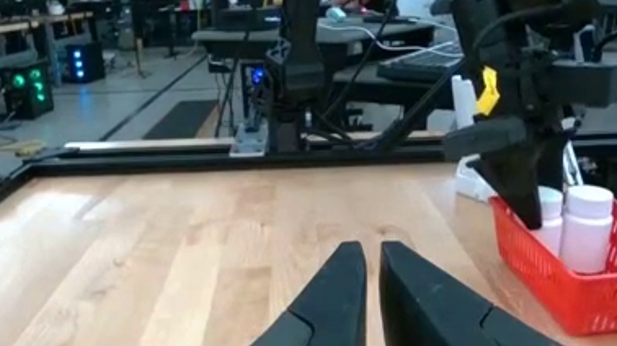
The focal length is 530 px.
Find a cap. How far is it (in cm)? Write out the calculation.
Position in the image: (588, 199)
Edges: (567, 201), (612, 201)
Span in pixels = 612 - 567 = 45 px
Real span ≈ 3.5 cm
Distance from the camera = focal length × real span / span in pixels = 530 × 3.5 / 45 = 41.2 cm
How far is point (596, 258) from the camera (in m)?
0.436
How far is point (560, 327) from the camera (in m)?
0.401
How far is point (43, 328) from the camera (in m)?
0.414
